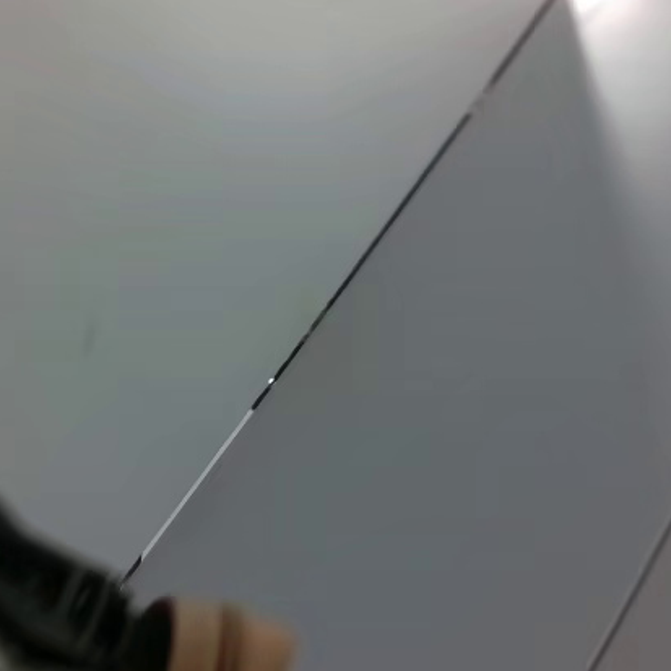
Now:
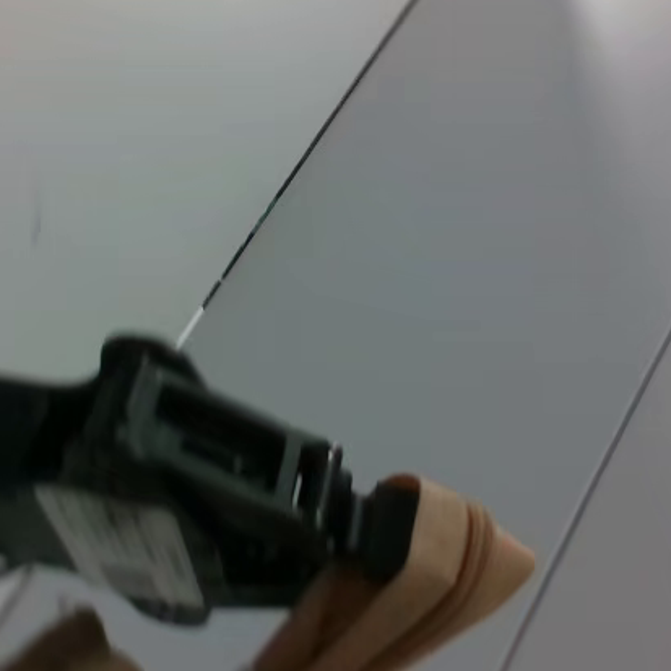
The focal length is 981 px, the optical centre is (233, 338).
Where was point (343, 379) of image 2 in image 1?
[386, 486]
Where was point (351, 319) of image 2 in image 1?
[396, 427]
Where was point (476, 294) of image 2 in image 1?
[518, 406]
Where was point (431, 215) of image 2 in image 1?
[475, 327]
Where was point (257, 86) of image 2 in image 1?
[309, 202]
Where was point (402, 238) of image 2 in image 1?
[446, 348]
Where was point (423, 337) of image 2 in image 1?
[465, 447]
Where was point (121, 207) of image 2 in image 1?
[176, 314]
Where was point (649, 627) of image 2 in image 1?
out of view
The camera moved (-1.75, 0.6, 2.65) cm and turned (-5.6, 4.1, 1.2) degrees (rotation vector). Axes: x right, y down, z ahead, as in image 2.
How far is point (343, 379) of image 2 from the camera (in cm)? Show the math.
Same point in image 1: (386, 486)
Lens distortion: small
Without the rotation = (386, 486) rotated by (5.6, -4.1, -1.2) degrees = (316, 386)
Shift in x = 316 - 343 = -27 px
Pixels from centre = 316 - 233 = 83 px
Depth = (focal length × move right - pixels from centre × move ahead) / shift = (981 × (-1.75) - 83 × 2.65) / (-27) = (-1716.75 - 219.95) / (-27) = -1936.7 / (-27) = 71.7 cm
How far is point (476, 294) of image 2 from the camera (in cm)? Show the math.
Same point in image 1: (518, 406)
Lens distortion: small
Without the rotation = (518, 406) rotated by (5.6, -4.1, -1.2) degrees = (443, 304)
Shift in x = 443 - 476 = -33 px
Pixels from centre = 443 - 233 = 210 px
Depth = (focal length × move right - pixels from centre × move ahead) / shift = (981 × (-1.75) - 210 × 2.65) / (-33) = (-1716.75 - 556.5) / (-33) = -2273.25 / (-33) = 68.9 cm
